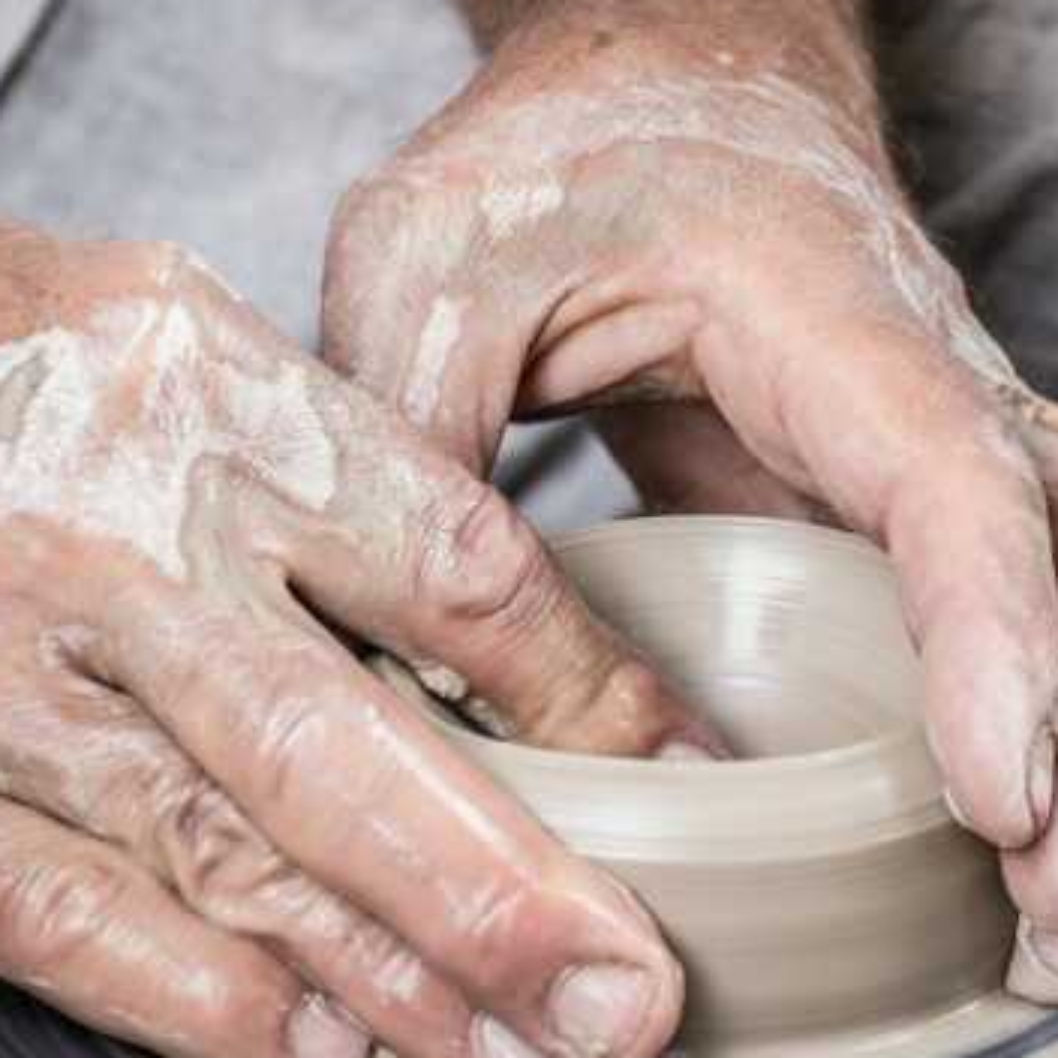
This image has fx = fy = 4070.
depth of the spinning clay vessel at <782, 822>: 28 inches
